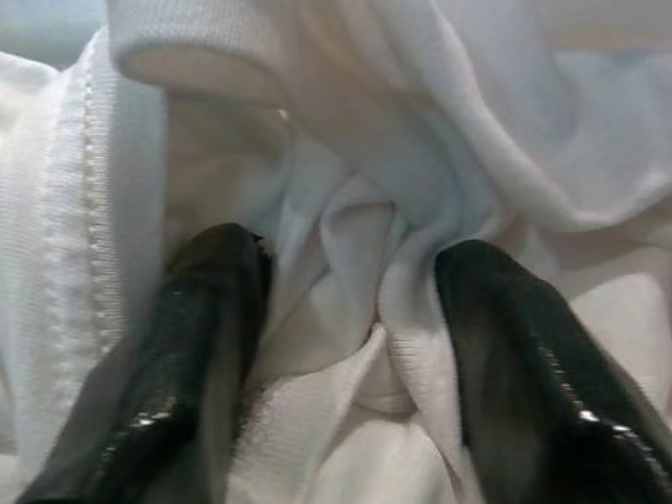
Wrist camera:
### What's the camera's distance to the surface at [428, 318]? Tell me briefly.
The surface at [428, 318] sits about 9.5 cm away.

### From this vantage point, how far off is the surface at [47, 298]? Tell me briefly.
It's roughly 7.3 cm from the lens.

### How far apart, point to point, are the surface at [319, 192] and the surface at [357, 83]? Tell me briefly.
It's about 2.0 cm.

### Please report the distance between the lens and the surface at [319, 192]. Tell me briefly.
It's 9.7 cm away.

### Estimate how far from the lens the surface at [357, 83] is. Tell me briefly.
The depth is 8.9 cm.

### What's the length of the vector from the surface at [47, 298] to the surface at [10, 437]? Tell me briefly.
Roughly 2.7 cm.

